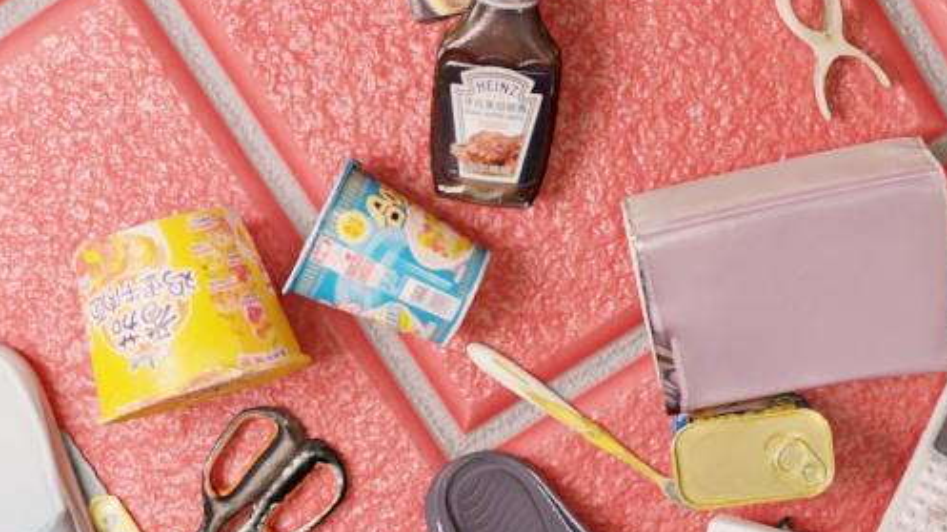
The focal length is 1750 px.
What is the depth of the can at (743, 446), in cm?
113.8
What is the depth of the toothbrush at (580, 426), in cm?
116.9
